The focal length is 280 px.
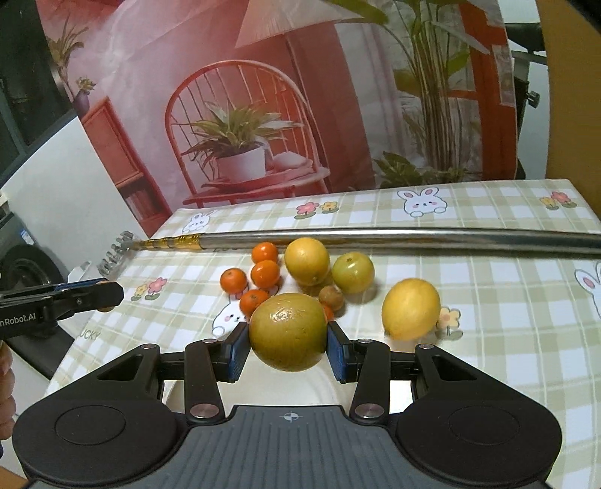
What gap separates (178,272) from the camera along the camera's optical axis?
1.645 ft

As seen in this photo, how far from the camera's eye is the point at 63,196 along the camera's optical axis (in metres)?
1.118

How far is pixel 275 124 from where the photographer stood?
650 millimetres

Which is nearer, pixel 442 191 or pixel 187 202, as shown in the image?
pixel 442 191

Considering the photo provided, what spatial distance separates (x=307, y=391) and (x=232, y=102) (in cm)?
67.0

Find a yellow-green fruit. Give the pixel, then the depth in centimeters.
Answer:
(288, 331), 12.2 centimeters

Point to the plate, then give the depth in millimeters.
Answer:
(286, 391), 259 millimeters

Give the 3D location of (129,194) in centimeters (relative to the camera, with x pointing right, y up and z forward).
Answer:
(-60.2, 26.0, 90.5)

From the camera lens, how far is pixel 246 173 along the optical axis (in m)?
0.768

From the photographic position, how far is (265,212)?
56.3 centimetres

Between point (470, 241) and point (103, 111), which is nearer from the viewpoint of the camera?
point (470, 241)

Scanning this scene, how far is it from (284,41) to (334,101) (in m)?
0.188

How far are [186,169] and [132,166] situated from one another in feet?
0.743

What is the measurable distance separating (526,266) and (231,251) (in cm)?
46.6

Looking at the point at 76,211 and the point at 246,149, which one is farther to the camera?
the point at 76,211

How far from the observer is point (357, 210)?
46.9 cm

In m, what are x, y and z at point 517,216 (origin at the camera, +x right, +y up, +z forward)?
(0.348, 0.073, 0.324)

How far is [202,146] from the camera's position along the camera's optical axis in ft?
2.394

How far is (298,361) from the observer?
12.4 centimetres
